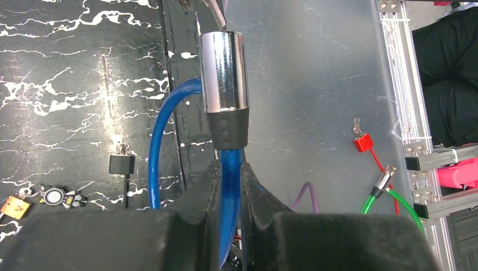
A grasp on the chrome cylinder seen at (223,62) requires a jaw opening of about 2.2 centimeters.
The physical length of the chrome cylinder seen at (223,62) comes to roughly 3.9 centimeters.
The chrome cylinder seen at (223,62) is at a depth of 11.9 centimeters.
